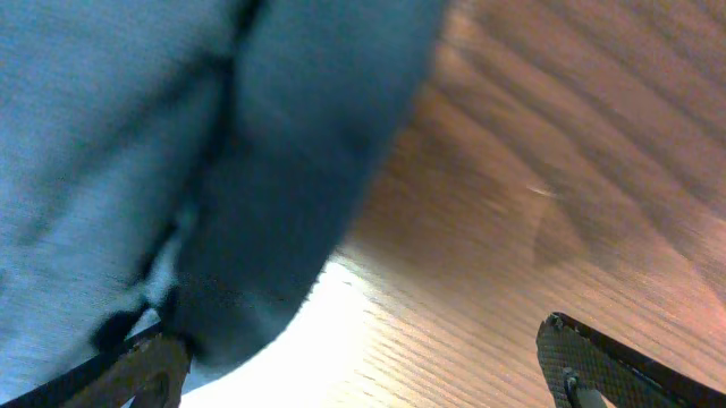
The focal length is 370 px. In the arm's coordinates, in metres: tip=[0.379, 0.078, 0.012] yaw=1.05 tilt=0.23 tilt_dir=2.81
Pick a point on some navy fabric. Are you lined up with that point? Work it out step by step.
Navy fabric: pixel (200, 119)
Going straight down, the gripper lands at: (366, 292)
Gap right in the picture ≈ -0.048 m
Gap up in the picture ≈ 0.053 m
Picture right, in the arm's axes = (cos(yaw), sin(yaw)) = (cos(1.05), sin(1.05)) = (0.498, 0.867)
Picture up, in the arm's axes = (-sin(yaw), cos(yaw)) = (-0.867, 0.498)
Move = gap right * picture right + gap up * picture up = -0.048 * (0.498, 0.867) + 0.053 * (-0.867, 0.498) = (-0.070, -0.015) m
New position = tip + move = (0.379, 0.078) + (-0.070, -0.015) = (0.309, 0.063) m
Length of the move = sqrt((-0.070)^2 + (-0.015)^2) = 0.072 m
Lined up (within 0.02 m)? 0.072 >= 0.02, so no
